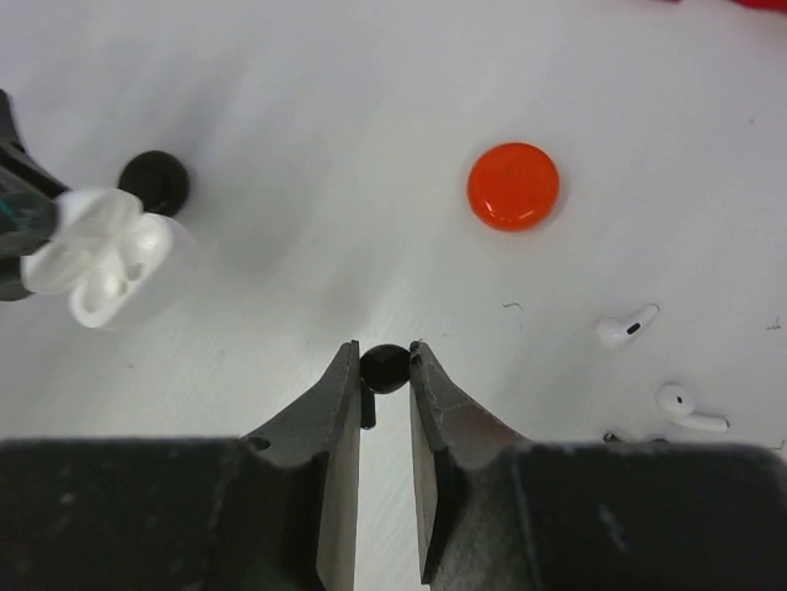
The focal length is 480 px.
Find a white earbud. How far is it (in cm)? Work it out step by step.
Position in the image: (616, 333)
Edges: (600, 337), (652, 321)
Size in the image = sqrt((652 - 600)**2 + (337 - 321)**2) = 54 px
Real size ~ 2.8 cm
Distance from the camera = focal length * real size / size in the image = 480 * 2.8 / 54 = 24.9 cm
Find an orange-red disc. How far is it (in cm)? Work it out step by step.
Position in the image: (514, 179)
Edges: (467, 187), (558, 187)
Size in the image = 558 - 467 = 91 px
Real size ~ 4.7 cm
Distance from the camera = focal length * real size / size in the image = 480 * 4.7 / 91 = 24.8 cm
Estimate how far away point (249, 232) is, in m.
0.31
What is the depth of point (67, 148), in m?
0.35
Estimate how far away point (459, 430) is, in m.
0.08
